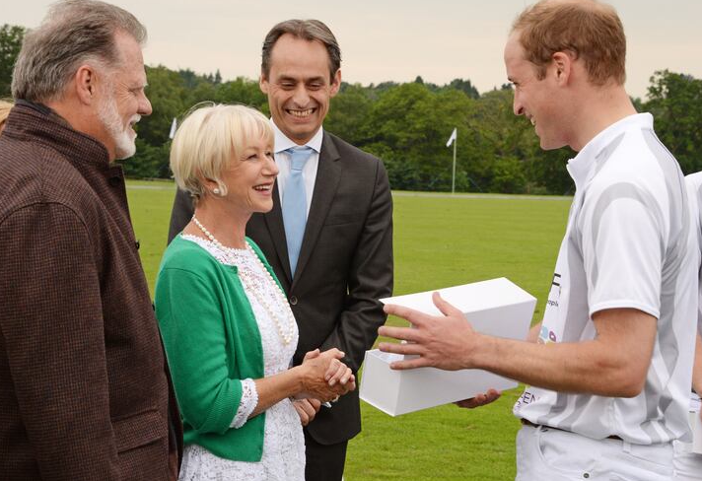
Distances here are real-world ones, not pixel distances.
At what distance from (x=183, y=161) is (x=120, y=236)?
939 mm

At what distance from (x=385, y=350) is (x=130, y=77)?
1224 mm

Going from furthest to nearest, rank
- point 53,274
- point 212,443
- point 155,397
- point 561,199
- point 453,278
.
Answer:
point 561,199 > point 453,278 > point 212,443 > point 155,397 > point 53,274

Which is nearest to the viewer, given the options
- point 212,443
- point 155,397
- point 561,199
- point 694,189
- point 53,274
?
point 53,274

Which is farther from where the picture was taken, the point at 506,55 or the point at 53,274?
the point at 506,55

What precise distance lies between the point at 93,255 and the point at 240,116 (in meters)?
1.28

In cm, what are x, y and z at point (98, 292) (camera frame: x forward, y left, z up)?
(243, 70, -14)

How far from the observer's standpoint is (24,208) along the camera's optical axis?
234 centimetres

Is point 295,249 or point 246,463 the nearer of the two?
point 246,463

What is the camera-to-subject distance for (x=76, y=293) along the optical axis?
237 cm

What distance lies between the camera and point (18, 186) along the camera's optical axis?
2.39 metres

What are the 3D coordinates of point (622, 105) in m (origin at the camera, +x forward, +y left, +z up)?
(2.95, -0.90, 0.45)

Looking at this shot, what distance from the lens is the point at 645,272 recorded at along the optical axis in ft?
8.58

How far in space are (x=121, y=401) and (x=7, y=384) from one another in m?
0.34

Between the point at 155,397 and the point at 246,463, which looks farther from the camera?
the point at 246,463

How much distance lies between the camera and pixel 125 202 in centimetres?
286

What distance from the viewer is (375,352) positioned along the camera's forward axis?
10.8 ft

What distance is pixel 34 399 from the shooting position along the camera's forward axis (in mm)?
2343

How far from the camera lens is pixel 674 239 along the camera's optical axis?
273 centimetres

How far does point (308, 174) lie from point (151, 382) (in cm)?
207

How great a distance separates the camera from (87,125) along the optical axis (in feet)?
8.99

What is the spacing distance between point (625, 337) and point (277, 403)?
149 centimetres

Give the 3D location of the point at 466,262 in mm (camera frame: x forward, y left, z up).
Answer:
(24223, -3160, -606)
